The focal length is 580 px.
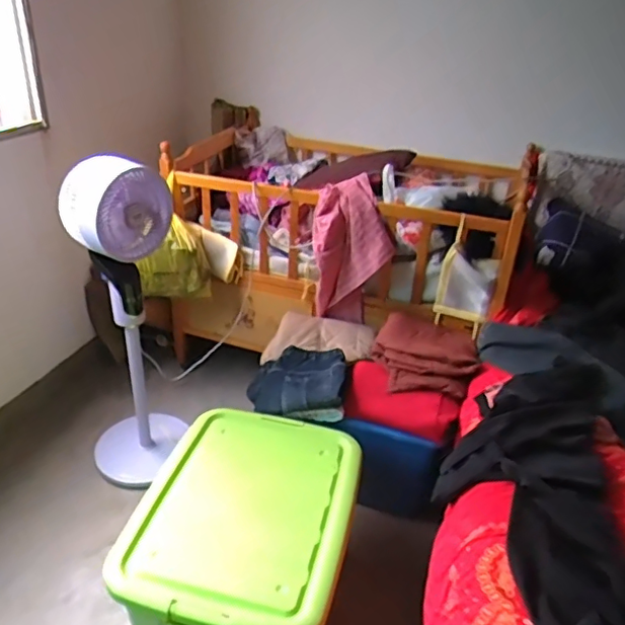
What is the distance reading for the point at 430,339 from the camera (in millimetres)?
1697

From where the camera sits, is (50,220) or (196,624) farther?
(50,220)

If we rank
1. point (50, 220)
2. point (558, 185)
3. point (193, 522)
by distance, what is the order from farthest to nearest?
1. point (558, 185)
2. point (50, 220)
3. point (193, 522)

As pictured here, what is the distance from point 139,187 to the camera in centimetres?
150.9

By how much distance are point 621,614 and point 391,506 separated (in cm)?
84.6

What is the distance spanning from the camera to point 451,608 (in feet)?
3.269

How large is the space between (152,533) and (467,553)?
2.116 ft

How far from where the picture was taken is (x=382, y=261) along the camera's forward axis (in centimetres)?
179.2

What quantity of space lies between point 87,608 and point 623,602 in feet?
4.115

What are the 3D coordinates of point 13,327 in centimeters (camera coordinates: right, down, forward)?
(-108.6, 5.5, 206.4)

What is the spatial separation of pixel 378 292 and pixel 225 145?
0.865 m

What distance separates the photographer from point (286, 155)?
7.931 feet

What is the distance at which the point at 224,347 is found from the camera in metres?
2.201

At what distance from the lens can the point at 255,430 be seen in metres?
1.539

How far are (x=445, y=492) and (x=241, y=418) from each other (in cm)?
56.7

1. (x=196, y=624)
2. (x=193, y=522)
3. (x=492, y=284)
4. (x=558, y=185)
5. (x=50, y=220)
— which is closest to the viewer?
(x=196, y=624)

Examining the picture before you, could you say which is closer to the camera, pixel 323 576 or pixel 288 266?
pixel 323 576

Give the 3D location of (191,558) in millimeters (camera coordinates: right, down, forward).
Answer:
(-253, 516, 1205)

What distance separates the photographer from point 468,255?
5.773 feet

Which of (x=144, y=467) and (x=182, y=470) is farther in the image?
(x=144, y=467)

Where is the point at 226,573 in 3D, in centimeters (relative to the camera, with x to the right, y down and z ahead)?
(-17.8, 54.0, 119.1)

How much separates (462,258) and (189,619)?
1201mm

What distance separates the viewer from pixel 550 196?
2.095 m
